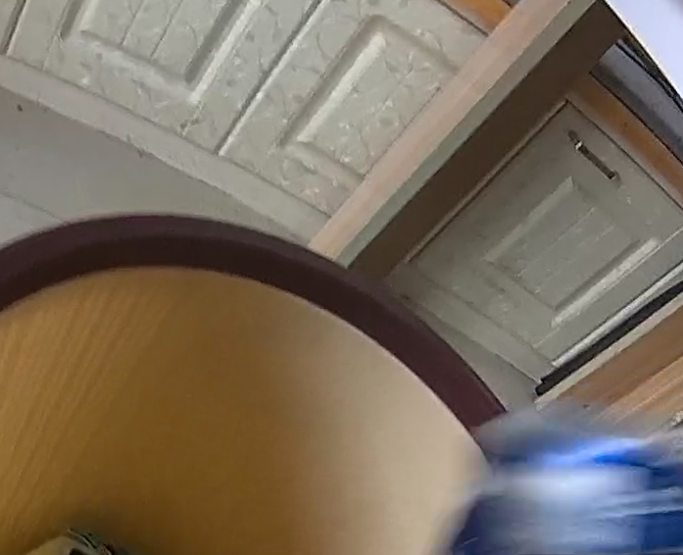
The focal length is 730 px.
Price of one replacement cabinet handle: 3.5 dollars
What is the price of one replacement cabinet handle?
One replacement cabinet handle costs 3.5 dollars.

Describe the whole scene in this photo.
The view is tilted and looks over a round-edged wooden surface with a dark rim. Behind it are pale cabinet doors with raised panels, along with some wooden framing. A blurry blue and white object shows at the lower right.

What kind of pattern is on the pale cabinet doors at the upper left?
A faint, swirling vine-like pattern

Which sits in front relative to the camera, pixel <408, 78> or pixel <91, 532>?
Pixel <91, 532>

How much distance separates the camera from the point at <588, 502> (cm)? Roughly is fine.
14 cm

Find which of pixel <401, 392> and pixel <160, 183> lies farther from the camera.
Pixel <160, 183>

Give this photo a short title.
Tilted View of a Kitchen-Like Room

